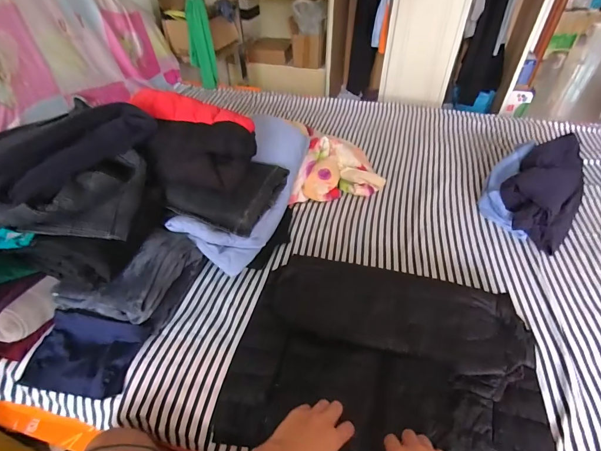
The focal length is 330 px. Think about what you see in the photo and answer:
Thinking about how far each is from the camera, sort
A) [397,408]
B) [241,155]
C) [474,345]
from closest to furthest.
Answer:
[397,408] < [474,345] < [241,155]

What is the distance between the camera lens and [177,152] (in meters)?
0.789

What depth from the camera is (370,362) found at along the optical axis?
2.032 feet

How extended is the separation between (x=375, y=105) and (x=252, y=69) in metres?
0.916

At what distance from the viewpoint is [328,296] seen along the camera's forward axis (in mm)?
722

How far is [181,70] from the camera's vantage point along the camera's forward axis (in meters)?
1.835

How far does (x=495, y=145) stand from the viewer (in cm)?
132.9

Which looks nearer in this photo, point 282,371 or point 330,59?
point 282,371

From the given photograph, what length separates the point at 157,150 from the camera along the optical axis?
2.524 feet

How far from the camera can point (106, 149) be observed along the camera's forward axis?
2.222ft

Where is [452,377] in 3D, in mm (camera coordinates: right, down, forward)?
(276, 277, 589)

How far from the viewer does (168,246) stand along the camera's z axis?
73.5 cm

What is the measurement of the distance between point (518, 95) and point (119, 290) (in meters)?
2.219

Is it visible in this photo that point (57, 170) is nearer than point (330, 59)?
Yes

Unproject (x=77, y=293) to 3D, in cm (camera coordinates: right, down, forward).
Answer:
(-42.1, 13.0, 63.3)

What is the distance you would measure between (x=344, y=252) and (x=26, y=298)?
696 millimetres

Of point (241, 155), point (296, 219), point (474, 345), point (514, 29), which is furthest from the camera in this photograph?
point (514, 29)

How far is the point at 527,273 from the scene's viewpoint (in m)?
0.812

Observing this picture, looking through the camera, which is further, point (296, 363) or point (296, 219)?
point (296, 219)

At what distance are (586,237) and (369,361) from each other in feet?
2.434

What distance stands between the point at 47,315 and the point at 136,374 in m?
0.221

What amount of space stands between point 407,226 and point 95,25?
1352 millimetres

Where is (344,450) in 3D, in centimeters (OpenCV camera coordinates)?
(7.0, 36.1, 52.0)
